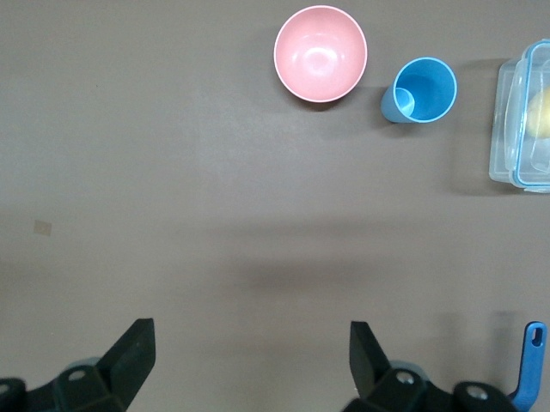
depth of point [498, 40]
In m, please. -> 0.522
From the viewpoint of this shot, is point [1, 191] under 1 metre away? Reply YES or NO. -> YES
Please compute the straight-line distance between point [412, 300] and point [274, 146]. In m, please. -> 0.356
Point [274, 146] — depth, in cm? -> 54.7
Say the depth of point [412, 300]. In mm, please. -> 573
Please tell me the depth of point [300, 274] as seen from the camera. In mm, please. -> 571
